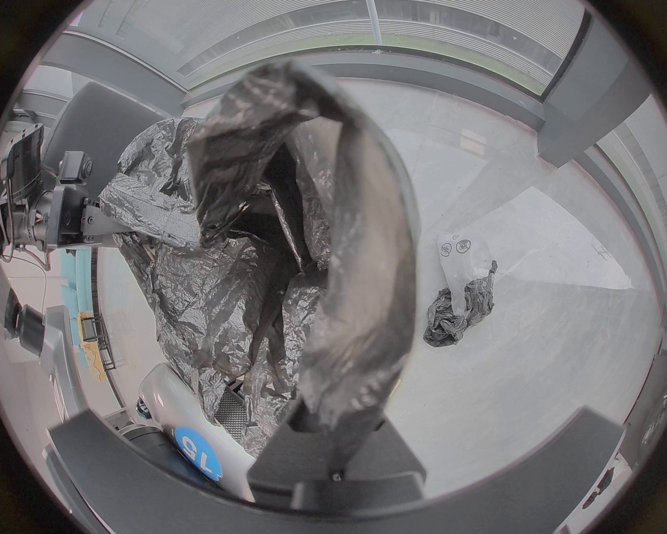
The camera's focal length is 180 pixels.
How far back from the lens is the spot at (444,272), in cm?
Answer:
approximately 28.1 cm
